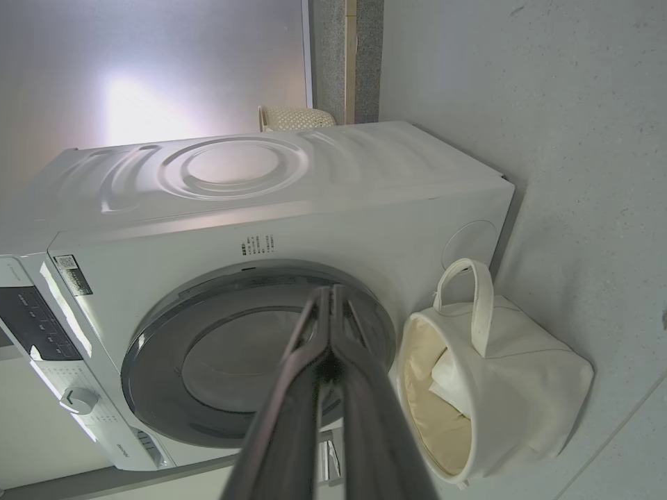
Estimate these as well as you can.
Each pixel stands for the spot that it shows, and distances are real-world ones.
dist the point at x=561, y=338 to the point at x=345, y=55:
93 cm
dist the point at x=640, y=128 to the point at x=54, y=319:
80 cm
dist the point at x=429, y=153 to the point at x=256, y=162:
35 cm
camera range to the point at x=429, y=153:
70 cm
the point at x=640, y=128 distance to camera:
39 cm
measured depth of the point at x=501, y=296:
67 cm
camera depth of the point at x=561, y=338:
55 cm
